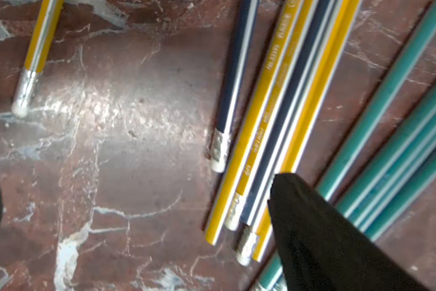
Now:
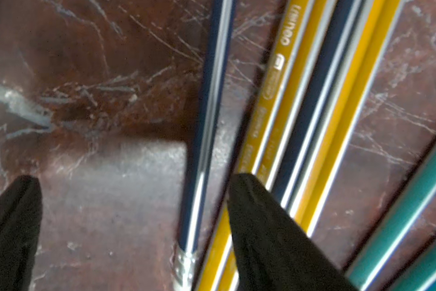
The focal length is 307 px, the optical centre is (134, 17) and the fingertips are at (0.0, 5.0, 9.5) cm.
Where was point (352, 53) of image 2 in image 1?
out of view
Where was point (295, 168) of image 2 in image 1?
[307, 65]
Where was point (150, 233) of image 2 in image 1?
[195, 122]
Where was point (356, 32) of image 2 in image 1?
out of view
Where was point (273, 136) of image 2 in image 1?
[293, 38]
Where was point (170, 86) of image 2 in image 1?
out of view
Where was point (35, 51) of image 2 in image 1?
out of view
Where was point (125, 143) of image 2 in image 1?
[181, 44]
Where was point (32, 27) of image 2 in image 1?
out of view
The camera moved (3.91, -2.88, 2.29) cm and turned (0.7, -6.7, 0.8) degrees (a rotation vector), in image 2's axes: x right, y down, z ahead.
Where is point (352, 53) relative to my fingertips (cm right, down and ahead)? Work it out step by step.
In image 1: out of view, so can't triangulate
Depth ≈ 9.8 cm
Right of the camera = (x − centre x) × depth ÷ focal length = (352 − 134) × 9.8 ÷ 307 = 7.0 cm
Down from the camera = (y − centre y) × depth ÷ focal length = (53 − 17) × 9.8 ÷ 307 = 1.1 cm
From the fingertips = (right, down, depth) − fingertips = (7.0, 1.1, 9.8) − (0.0, 5.0, 9.5) = (7.0, -3.9, 0.3) cm
Between the fingers? no
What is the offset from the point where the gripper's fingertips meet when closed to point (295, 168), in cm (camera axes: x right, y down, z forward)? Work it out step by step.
In image 1: (307, 65)
Lens distortion: small
Corrected for the turn = (307, 65) rotated by (-0.7, 6.7, -0.8) degrees = (359, 70)
Parallax in y = 70 − 168 = -98 px
Pixels from centre = 70 − 17 = 53 px
Depth = (focal length × move down − pixels from centre × move ahead) ÷ parallax = (307 × (-2.88) − 53 × 2.29) ÷ (-98) = (-884.16 − 121.37) ÷ (-98) = -1005.53 ÷ (-98) = 10.3 cm
Right of the camera ≈ 5.5 cm
Down from the camera ≈ 4.7 cm
From the fingertips = (right, down, depth) − fingertips = (5.5, 4.7, 10.3) − (0.0, 5.0, 9.5) = (5.5, -0.3, 0.8) cm
Between the fingers? no
